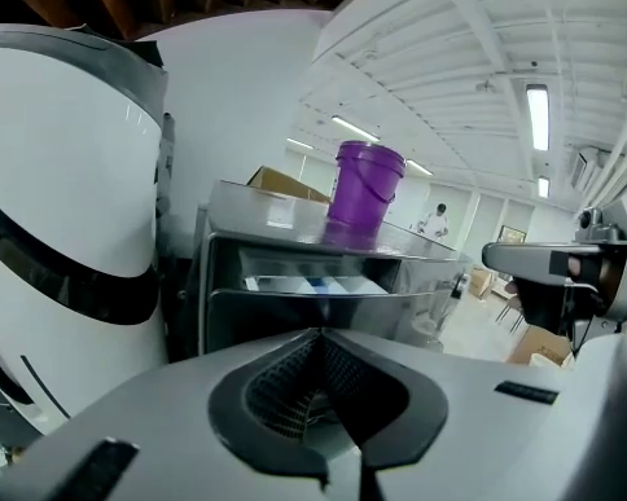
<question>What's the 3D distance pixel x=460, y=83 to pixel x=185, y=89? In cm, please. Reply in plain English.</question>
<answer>Pixel x=460, y=83 and pixel x=185, y=89 sit about 276 cm from each other.</answer>
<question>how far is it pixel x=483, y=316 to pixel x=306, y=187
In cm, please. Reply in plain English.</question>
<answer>As the crow flies, pixel x=483, y=316 to pixel x=306, y=187 is 401 cm.</answer>
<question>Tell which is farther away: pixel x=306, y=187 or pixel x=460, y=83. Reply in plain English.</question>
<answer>Between pixel x=306, y=187 and pixel x=460, y=83, the greater distance from the camera belongs to pixel x=460, y=83.</answer>
